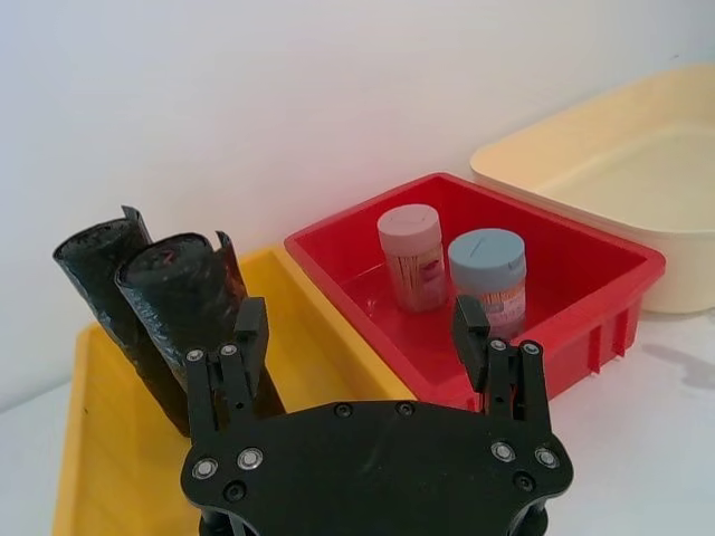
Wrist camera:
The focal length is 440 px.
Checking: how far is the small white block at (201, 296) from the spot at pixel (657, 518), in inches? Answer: I can't answer that: there isn't a small white block in the photo.
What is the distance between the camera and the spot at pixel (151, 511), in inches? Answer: 11.3in.
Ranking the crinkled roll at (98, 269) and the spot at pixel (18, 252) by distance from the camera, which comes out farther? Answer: The spot at pixel (18, 252).
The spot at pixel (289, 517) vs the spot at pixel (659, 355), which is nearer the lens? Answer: The spot at pixel (289, 517).
